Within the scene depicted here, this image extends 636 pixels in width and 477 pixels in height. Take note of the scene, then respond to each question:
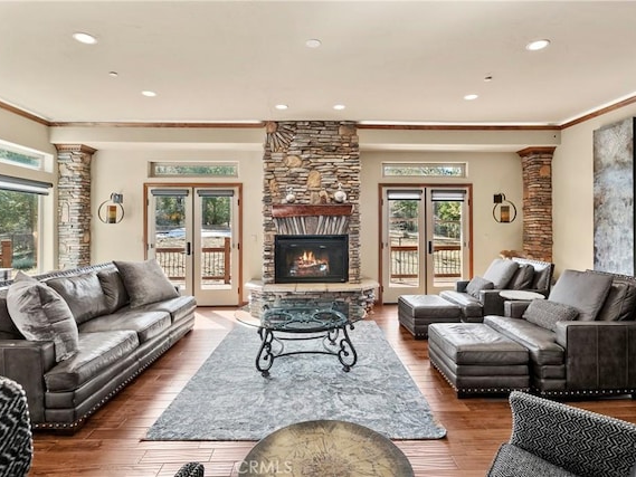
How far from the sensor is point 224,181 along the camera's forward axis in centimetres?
625

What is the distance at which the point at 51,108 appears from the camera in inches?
196

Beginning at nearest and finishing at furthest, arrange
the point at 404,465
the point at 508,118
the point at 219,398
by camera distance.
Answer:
the point at 404,465, the point at 219,398, the point at 508,118

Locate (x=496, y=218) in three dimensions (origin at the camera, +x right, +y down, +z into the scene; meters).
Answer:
(3.23, -0.36, 6.46)

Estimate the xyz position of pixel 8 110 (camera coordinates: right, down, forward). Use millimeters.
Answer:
(-4133, -1718, 4868)

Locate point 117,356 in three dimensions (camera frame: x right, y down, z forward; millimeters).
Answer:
(-1520, 900, 2759)

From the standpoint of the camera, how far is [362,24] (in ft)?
9.37

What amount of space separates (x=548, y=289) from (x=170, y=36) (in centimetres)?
472

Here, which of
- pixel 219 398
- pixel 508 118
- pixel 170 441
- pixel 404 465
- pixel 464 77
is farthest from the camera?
pixel 508 118

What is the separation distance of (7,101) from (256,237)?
376 centimetres

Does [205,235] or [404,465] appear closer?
[404,465]

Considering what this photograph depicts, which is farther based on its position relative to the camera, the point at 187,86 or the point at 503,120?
the point at 503,120

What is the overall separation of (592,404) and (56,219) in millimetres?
7227

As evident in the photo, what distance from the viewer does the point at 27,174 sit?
530cm

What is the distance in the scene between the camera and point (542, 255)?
6.19 meters

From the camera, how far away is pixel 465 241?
6498 millimetres

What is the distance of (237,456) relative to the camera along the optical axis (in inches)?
82.6

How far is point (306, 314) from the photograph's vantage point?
359cm

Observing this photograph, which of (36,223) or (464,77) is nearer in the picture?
(464,77)

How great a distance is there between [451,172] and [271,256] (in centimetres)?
359

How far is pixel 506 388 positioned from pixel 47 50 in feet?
15.9

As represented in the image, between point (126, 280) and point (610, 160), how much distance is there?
6.32 metres

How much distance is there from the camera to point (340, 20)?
2.81 metres
